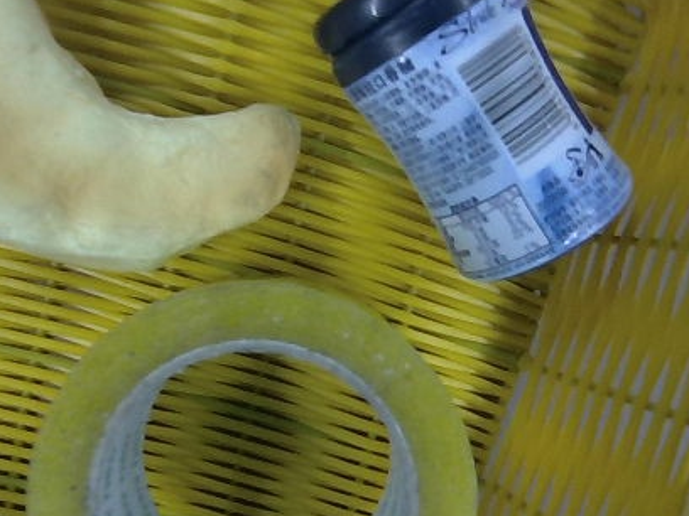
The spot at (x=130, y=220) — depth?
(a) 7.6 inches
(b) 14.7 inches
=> (a) 7.6 inches
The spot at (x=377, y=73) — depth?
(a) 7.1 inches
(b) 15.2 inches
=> (a) 7.1 inches
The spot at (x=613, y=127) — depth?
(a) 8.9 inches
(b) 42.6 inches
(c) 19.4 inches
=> (a) 8.9 inches
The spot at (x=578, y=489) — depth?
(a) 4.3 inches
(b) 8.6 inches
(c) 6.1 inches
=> (b) 8.6 inches
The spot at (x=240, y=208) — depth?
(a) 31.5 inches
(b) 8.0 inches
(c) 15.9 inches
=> (b) 8.0 inches
